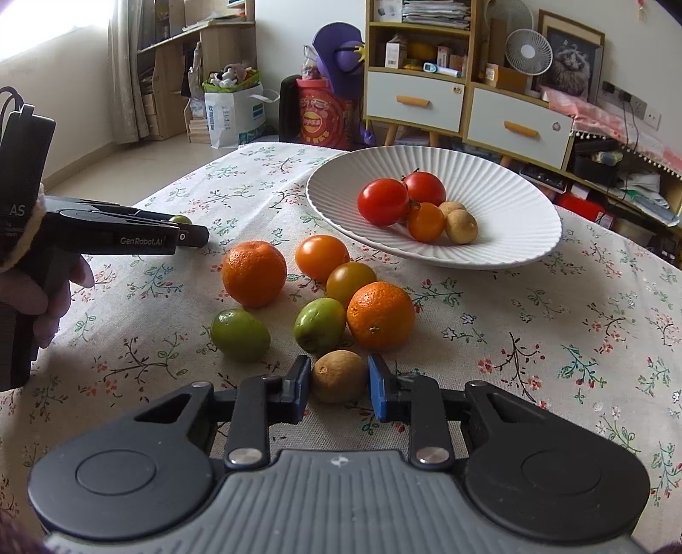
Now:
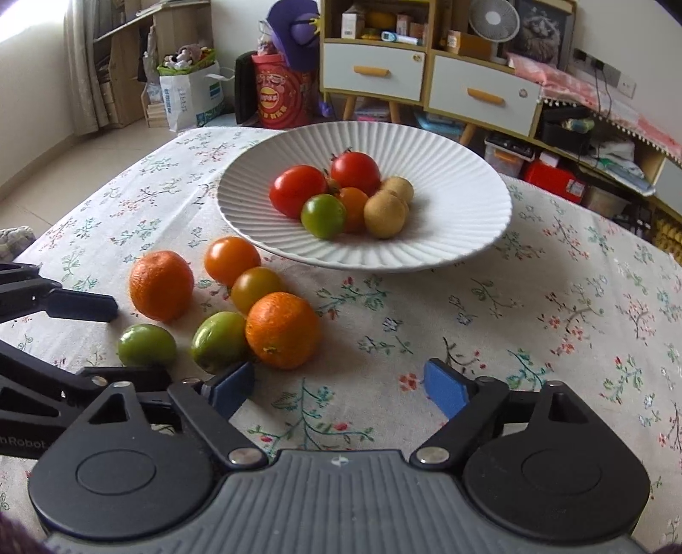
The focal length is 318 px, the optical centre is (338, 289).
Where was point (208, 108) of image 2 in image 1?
[251, 129]
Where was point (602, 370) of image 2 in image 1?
[637, 368]
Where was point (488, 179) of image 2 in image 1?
[539, 202]
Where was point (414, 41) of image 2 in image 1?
[454, 72]
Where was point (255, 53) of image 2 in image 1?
[299, 77]
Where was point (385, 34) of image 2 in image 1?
[426, 65]
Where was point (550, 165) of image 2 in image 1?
[581, 198]
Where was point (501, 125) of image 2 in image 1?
[536, 157]
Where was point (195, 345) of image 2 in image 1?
[301, 324]
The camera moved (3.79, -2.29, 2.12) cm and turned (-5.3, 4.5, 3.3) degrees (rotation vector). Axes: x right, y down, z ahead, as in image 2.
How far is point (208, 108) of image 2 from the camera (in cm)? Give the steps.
In image 1: (251, 129)
Lens distortion: too large to triangulate
Estimated depth ≈ 130.5 cm
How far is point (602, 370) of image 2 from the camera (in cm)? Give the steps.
In image 1: (637, 368)
Lens distortion: too large to triangulate
Estimated depth ≈ 15.1 cm
